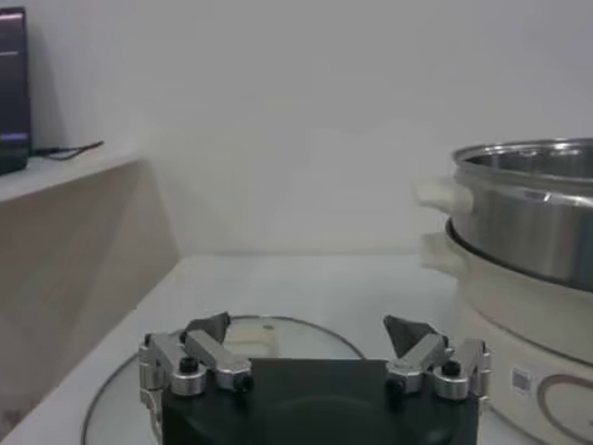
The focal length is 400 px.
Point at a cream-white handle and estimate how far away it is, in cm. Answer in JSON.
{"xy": [443, 195], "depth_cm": 34.3}
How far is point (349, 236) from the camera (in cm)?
74.9
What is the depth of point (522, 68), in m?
0.630
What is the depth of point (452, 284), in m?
0.602
